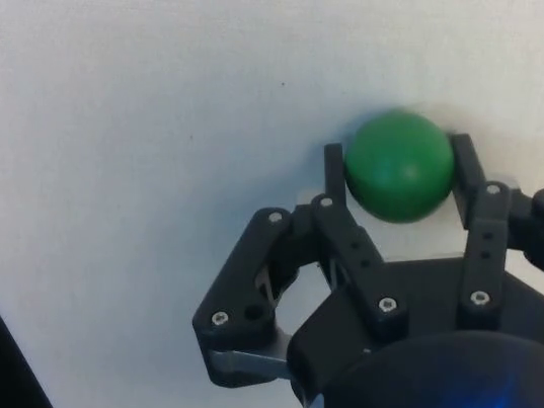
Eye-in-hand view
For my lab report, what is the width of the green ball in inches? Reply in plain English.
About 1.8 inches.

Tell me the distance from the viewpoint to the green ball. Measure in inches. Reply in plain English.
Around 9.2 inches.

